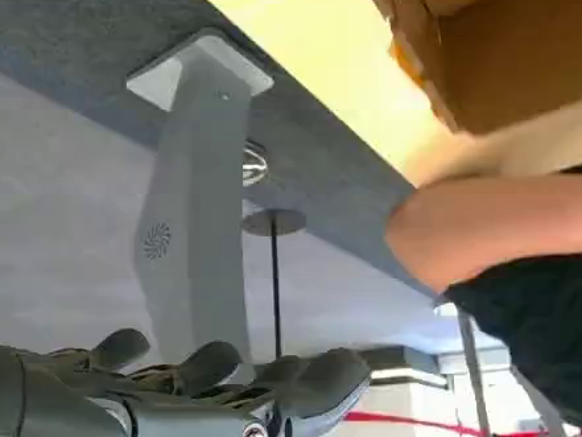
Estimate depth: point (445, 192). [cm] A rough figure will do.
~61 centimetres.
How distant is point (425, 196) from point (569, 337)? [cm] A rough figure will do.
~20 centimetres.
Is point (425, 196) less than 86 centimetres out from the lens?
Yes.
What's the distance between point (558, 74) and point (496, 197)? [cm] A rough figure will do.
~34 centimetres.
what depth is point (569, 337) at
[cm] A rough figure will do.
~61 centimetres.
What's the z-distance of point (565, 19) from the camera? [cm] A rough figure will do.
~24 centimetres.
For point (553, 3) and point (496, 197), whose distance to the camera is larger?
Point (496, 197).
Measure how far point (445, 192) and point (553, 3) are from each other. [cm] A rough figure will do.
~37 centimetres.
